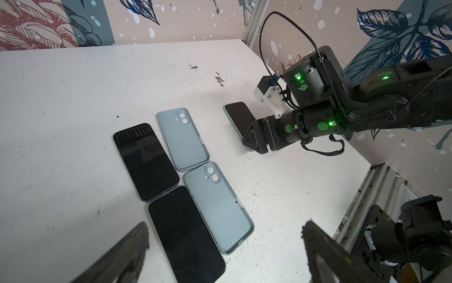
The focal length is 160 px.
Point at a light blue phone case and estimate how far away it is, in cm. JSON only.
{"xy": [181, 135], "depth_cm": 36.6}
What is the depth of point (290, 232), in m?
0.32
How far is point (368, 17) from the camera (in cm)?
45.2
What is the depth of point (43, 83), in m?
0.34
